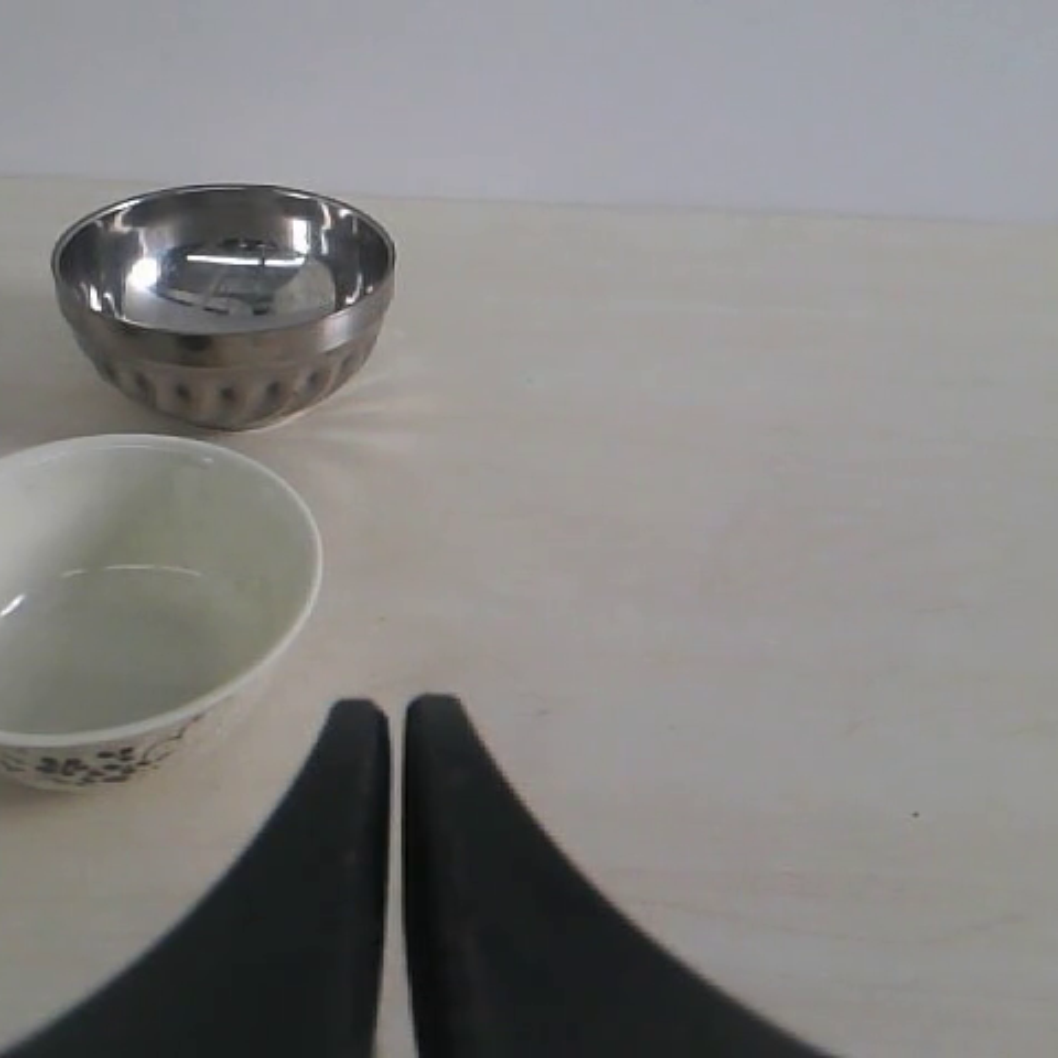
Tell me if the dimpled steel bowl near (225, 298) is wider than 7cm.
Yes

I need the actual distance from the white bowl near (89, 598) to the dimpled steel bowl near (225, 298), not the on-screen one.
16.5cm

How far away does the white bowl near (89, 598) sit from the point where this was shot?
36.7cm

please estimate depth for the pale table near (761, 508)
43.1cm

